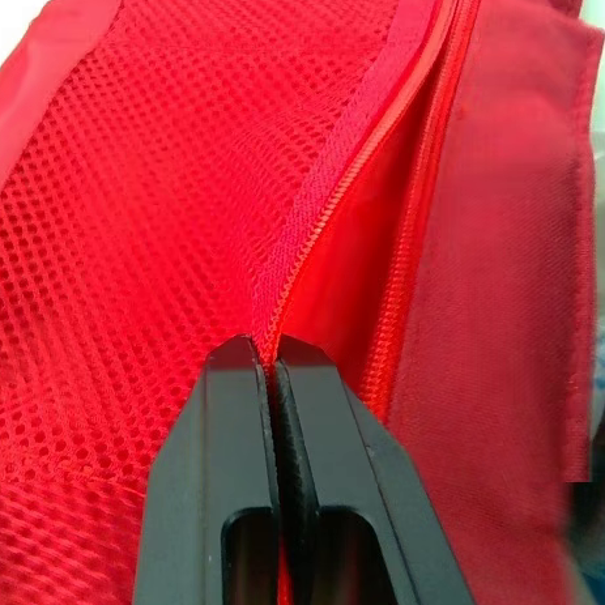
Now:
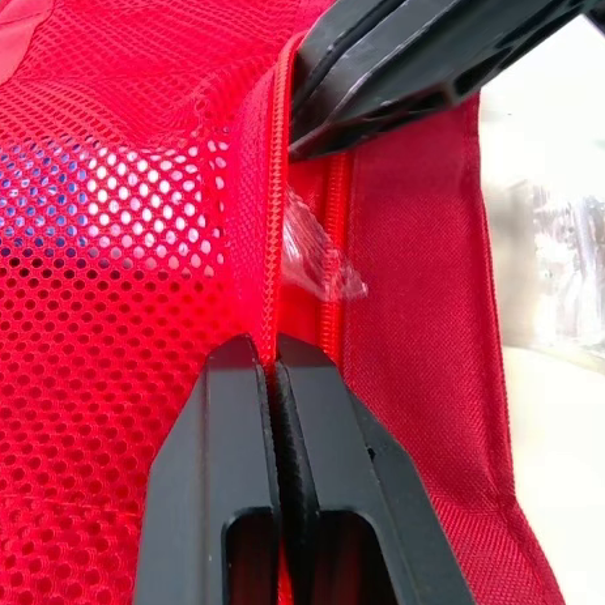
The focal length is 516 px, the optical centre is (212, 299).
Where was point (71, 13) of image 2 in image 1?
out of view
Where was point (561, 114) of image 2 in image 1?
out of view
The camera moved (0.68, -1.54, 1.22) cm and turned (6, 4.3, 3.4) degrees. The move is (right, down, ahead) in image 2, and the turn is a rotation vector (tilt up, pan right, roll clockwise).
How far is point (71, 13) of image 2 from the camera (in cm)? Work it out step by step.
In image 1: out of view, so can't triangulate
Depth by eye ≈ 18.7 cm
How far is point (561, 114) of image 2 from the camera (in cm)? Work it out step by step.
In image 1: out of view, so can't triangulate
Depth by eye ≈ 16.4 cm
